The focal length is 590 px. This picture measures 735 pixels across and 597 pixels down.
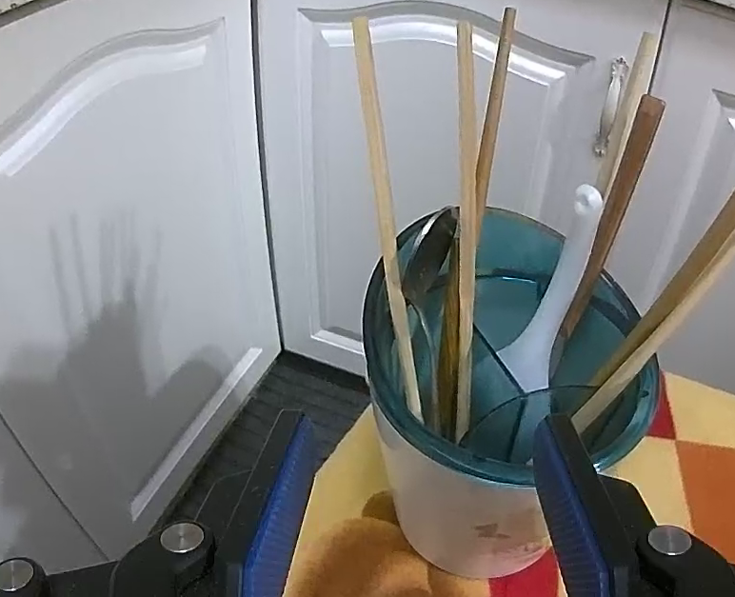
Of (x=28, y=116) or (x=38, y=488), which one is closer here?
(x=28, y=116)

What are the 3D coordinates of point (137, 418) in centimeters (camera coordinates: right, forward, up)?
(-27.6, 65.4, -14.2)

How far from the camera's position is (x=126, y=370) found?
0.615m

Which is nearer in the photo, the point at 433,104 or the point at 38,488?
the point at 38,488

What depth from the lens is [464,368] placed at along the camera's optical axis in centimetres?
25.8

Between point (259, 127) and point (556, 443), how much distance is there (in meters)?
0.696

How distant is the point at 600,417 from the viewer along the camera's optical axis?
0.225 metres

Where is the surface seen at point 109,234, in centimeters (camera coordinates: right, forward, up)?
(-25.4, 53.2, 6.1)

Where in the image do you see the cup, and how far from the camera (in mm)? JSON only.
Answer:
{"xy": [486, 477], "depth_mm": 186}

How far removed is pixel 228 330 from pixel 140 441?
211 mm

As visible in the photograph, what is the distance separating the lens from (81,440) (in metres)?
0.560

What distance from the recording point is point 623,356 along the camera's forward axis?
22.4cm

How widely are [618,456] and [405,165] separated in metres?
0.537

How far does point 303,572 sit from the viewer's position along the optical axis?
0.883 feet

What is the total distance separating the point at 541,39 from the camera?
517mm

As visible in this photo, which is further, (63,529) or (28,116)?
(63,529)

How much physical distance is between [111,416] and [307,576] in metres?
0.423

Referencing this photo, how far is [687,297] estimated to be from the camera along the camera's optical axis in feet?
0.670
